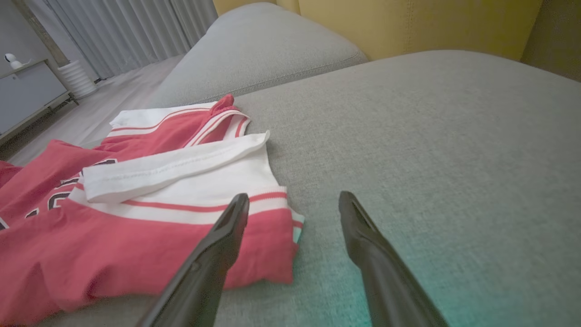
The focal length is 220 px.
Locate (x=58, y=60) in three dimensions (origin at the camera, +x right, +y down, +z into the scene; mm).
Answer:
(-2592, -1356, 2349)

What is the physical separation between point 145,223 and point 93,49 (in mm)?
4192

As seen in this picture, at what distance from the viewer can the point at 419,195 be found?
130 millimetres

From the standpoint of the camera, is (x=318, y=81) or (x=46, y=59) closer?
(x=318, y=81)

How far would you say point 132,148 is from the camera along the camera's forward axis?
0.221m

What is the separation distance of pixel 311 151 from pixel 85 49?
4271mm

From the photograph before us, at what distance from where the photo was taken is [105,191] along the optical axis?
0.142 m

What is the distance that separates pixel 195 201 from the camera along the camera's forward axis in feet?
0.467

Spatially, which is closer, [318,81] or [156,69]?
[318,81]

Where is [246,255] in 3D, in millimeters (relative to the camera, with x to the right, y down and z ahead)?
(-21, 35, 107)

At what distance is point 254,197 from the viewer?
0.129m

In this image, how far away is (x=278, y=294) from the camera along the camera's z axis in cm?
10.7

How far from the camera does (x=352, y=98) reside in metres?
0.231

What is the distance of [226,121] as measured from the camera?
0.221m

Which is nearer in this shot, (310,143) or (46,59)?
(310,143)

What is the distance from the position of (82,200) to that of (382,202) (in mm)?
201

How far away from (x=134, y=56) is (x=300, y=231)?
158.88 inches
